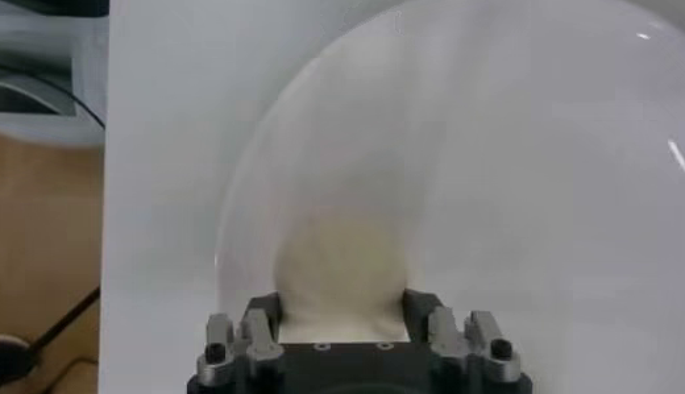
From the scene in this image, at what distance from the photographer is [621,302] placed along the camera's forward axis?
0.835 feet

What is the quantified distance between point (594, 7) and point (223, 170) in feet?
0.705

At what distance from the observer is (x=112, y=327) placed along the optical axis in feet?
0.827

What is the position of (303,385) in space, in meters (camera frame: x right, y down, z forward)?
(-0.013, 0.062, 0.142)

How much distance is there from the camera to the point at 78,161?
0.933 meters

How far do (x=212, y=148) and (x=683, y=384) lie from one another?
0.304m

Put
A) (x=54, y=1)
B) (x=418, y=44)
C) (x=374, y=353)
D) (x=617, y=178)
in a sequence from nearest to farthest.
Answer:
(x=374, y=353), (x=418, y=44), (x=617, y=178), (x=54, y=1)

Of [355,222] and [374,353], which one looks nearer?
[374,353]

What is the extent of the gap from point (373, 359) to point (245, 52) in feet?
0.590

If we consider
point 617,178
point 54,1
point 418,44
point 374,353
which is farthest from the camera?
point 54,1

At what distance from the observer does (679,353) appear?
10.04 inches

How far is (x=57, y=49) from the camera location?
72.2cm

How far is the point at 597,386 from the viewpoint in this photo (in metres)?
0.257

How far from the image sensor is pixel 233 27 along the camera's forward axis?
0.245m

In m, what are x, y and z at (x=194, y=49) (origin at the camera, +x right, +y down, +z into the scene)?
(-0.085, -0.084, 0.245)

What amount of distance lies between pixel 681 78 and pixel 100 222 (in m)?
1.019

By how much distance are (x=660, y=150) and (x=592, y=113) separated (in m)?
0.043

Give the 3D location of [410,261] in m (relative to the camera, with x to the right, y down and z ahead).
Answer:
(0.039, 0.037, 0.251)

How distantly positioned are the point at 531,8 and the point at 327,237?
0.161 meters

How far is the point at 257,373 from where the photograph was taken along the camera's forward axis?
0.146 meters

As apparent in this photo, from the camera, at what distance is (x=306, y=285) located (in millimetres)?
245

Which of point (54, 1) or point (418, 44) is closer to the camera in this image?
point (418, 44)

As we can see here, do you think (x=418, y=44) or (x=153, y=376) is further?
(x=153, y=376)
